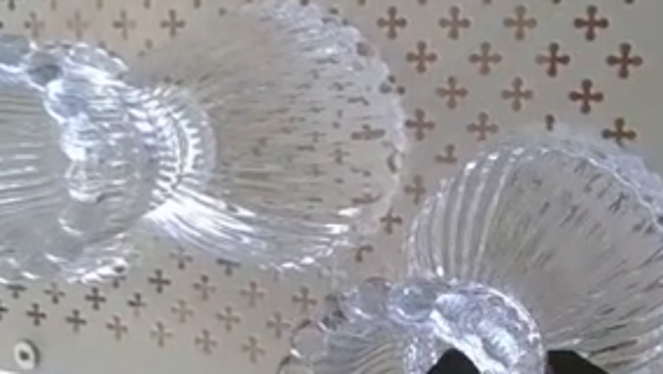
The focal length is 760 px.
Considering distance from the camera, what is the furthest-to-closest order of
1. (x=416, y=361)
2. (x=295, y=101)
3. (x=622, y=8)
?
(x=295, y=101) > (x=622, y=8) > (x=416, y=361)

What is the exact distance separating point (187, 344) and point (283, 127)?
7.0 cm

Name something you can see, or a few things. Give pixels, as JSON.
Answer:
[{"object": "clear ribbed-glass candle stick holder", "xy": [559, 258]}]

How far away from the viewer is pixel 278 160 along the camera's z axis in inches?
7.76

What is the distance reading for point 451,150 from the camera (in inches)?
7.12

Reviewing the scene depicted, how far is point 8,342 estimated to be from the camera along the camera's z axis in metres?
0.254

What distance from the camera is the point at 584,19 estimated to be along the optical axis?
16.4 centimetres

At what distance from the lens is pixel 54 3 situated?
0.756 ft

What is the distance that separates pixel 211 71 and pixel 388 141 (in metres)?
0.051

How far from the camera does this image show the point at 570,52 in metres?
0.166

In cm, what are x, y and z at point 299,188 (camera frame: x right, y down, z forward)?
(-0.7, 0.1, 19.6)

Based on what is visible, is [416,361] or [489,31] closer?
[416,361]

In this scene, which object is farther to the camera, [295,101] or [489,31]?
[295,101]

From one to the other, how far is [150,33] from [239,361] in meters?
0.091

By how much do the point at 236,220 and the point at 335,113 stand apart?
0.125 ft

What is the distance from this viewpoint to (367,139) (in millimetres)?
189

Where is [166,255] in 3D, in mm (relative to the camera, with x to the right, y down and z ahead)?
(-44, 19, 216)

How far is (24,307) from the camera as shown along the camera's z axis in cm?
24.8
